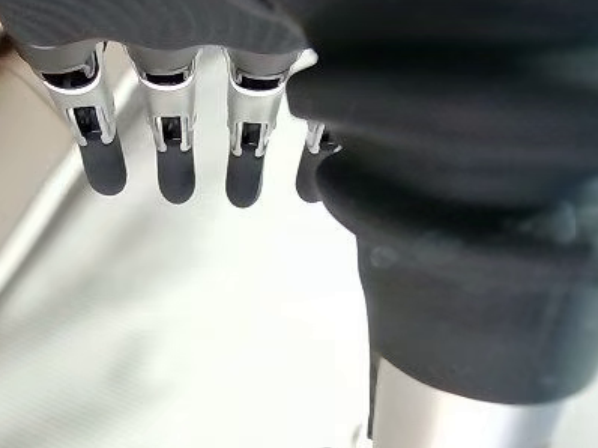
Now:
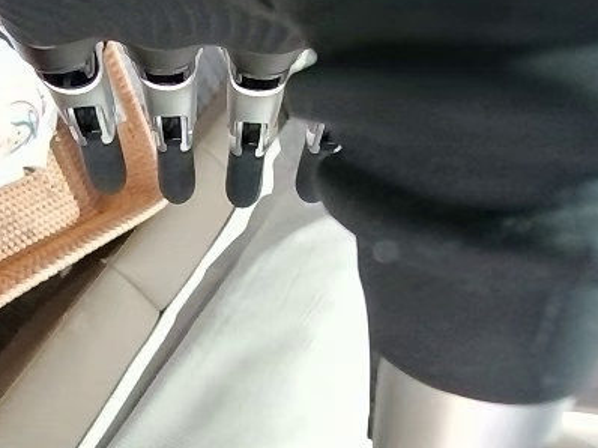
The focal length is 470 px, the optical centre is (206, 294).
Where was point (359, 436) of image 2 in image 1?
[290, 262]
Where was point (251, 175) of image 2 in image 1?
on the gripper
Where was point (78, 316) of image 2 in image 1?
out of view
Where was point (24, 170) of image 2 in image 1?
out of view
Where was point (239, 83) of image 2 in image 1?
on the gripper
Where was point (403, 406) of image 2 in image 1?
on the gripper
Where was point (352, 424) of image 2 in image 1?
[283, 250]
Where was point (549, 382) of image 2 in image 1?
on the gripper
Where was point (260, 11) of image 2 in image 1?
on the gripper
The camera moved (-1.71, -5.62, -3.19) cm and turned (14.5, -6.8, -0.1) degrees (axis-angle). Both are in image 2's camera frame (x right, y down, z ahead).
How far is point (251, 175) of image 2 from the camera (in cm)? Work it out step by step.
Same point in image 1: it moves with the camera, so can't triangulate
Depth by eye ≈ 16.5 cm
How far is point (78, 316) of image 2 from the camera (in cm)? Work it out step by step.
Same point in image 1: out of view, so can't triangulate
Depth by eye ≈ 46.6 cm
